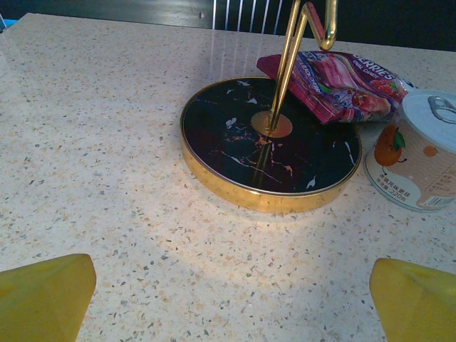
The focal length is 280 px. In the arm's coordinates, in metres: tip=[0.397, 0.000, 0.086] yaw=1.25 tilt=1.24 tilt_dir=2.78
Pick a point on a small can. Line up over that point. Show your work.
Small can: at (414, 160)
Where the gripper would land: (216, 332)
Gap right in the picture ≈ 0.132 m
Gap up in the picture ≈ 0.100 m
Picture right, in the arm's axes = (cos(yaw), sin(yaw)) = (cos(1.25), sin(1.25)) = (0.315, 0.949)
Picture up, in the arm's axes = (-sin(yaw), cos(yaw)) = (-0.949, 0.315)
Move = gap right · picture right + gap up · picture up = 0.132 · (0.315, 0.949) + 0.100 · (-0.949, 0.315) = (-0.053, 0.157) m
New position = tip + move = (0.397, 0.000) + (-0.053, 0.157) = (0.344, 0.157) m
Distance to move = √((-0.053)² + 0.157²) = 0.166 m
Already lined up (within 0.02 m)? 0.166 ≥ 0.02, so no
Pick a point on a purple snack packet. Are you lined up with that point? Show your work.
Purple snack packet: at (334, 84)
Where the gripper would land: (216, 332)
Gap right in the picture ≈ 0.103 m
Gap up in the picture ≈ 0.204 m
Picture right, in the arm's axes = (cos(yaw), sin(yaw)) = (cos(1.25), sin(1.25)) = (0.315, 0.949)
Picture up, in the arm's axes = (-sin(yaw), cos(yaw)) = (-0.949, 0.315)
Move = gap right · picture right + gap up · picture up = 0.103 · (0.315, 0.949) + 0.204 · (-0.949, 0.315) = (-0.161, 0.162) m
New position = tip + move = (0.397, 0.000) + (-0.161, 0.162) = (0.236, 0.162) m
Distance to move = √((-0.161)² + 0.162²) = 0.228 m
Lined up (within 0.02 m)? 0.228 ≥ 0.02, so no
